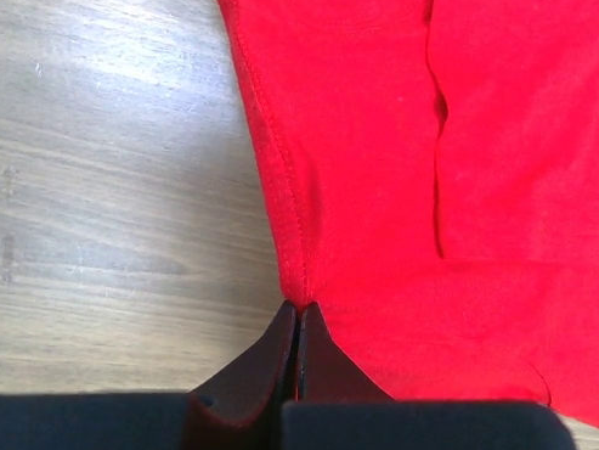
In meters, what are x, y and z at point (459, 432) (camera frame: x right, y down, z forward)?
(0.011, 0.014, 0.030)

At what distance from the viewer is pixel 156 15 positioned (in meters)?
0.21

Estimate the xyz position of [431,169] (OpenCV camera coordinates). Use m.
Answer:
(0.065, -0.027, 0.231)

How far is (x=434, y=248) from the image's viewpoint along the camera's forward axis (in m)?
0.24

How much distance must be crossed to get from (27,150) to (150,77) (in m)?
0.06

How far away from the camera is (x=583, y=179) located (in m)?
0.24

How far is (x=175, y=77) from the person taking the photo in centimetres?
21.4

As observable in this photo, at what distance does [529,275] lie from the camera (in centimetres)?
25.2

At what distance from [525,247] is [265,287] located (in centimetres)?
13.5

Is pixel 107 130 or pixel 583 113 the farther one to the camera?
pixel 583 113

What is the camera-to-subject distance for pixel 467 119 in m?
0.23

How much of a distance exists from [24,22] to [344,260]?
0.553 feet

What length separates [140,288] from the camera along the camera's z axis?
0.23 metres

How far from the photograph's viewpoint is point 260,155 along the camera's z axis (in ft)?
0.69

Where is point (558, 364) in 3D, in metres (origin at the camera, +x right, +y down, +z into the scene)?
(0.154, 0.083, 0.270)

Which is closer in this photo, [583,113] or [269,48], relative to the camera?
[269,48]

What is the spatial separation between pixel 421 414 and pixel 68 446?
0.02 m

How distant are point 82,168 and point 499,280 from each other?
213 mm

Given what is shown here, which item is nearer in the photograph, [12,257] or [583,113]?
[12,257]

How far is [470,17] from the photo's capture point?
8.53 inches

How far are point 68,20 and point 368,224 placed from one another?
0.16 meters
